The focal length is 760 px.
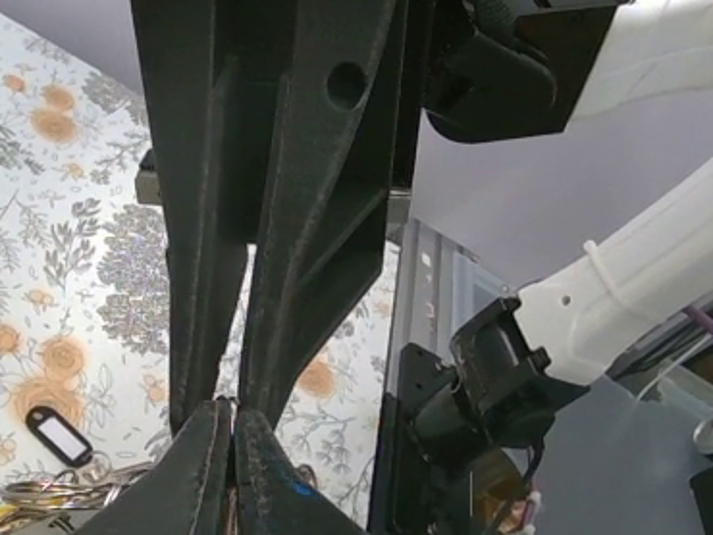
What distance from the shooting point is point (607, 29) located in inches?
11.46

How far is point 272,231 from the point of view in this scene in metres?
0.16

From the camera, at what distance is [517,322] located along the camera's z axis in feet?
1.75

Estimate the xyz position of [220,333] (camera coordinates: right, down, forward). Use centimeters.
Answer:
(-3.1, 1.5, 17.1)

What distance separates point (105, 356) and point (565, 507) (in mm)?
420

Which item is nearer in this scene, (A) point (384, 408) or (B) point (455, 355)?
(B) point (455, 355)

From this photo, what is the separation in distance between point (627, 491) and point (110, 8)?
2.193ft

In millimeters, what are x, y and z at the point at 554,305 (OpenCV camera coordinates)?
(126, 25, 515)

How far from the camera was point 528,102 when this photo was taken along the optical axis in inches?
11.26

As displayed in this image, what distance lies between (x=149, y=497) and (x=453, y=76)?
8.24 inches

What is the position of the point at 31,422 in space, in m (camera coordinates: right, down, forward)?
(-0.196, 0.093, 0.430)

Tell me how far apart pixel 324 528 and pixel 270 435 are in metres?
0.04

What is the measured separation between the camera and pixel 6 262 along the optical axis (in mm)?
499

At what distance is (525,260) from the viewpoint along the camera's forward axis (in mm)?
869

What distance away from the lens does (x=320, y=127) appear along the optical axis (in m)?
0.16

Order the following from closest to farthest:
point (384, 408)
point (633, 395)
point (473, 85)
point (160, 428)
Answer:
point (473, 85)
point (160, 428)
point (384, 408)
point (633, 395)

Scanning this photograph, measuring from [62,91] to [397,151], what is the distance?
0.54 metres

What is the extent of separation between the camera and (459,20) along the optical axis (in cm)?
25.1

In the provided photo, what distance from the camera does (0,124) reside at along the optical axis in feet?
1.92

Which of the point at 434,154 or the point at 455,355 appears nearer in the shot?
the point at 455,355

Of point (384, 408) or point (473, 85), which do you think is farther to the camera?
point (384, 408)

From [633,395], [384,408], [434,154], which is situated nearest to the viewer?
[384,408]

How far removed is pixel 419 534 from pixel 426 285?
29.5cm
